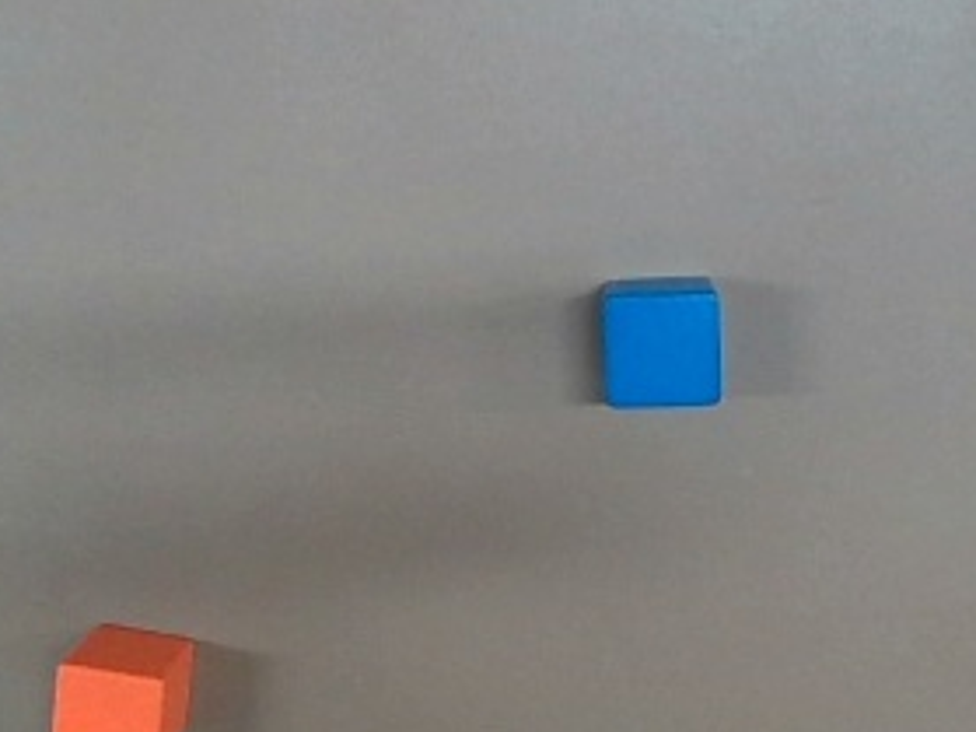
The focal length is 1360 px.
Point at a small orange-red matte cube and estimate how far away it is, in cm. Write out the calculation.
Position in the image: (127, 681)
Opposite edges: (58, 690), (186, 710)
Size in the image = √((186 - 58)² + (710 - 690)²) = 130 px
Real size ≈ 5.8 cm
Distance = focal length · real size / size in the image = 1360 · 5.8 / 130 = 60.7 cm
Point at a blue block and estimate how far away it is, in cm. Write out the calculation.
Position in the image: (655, 320)
Opposite edges: (662, 278), (662, 408)
Size in the image = 408 - 278 = 130 px
Real size ≈ 5.6 cm
Distance = focal length · real size / size in the image = 1360 · 5.6 / 130 = 58.6 cm
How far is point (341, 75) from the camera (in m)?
0.60
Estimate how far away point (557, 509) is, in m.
0.65
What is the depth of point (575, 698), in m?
0.67
